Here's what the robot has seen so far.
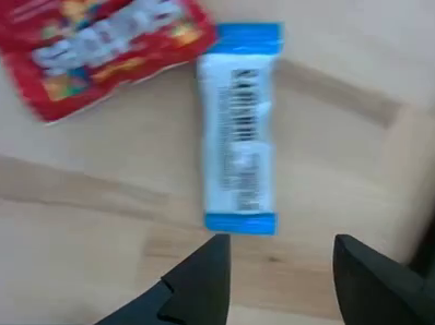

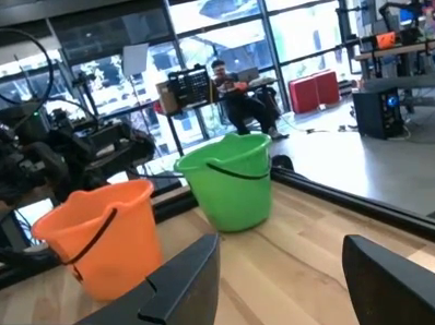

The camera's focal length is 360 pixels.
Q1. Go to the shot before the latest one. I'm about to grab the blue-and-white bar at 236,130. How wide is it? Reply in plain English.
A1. My estimate is 2.9 centimeters.

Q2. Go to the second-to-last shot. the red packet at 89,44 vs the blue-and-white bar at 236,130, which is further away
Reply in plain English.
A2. My answer is the blue-and-white bar.

